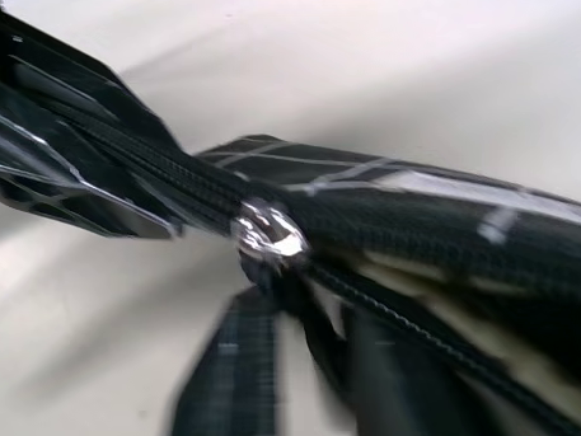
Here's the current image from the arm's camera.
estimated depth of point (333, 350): 8.7 centimeters
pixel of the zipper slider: (267, 231)
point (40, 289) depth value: 17.9 centimeters
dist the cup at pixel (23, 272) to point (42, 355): can't see any cup
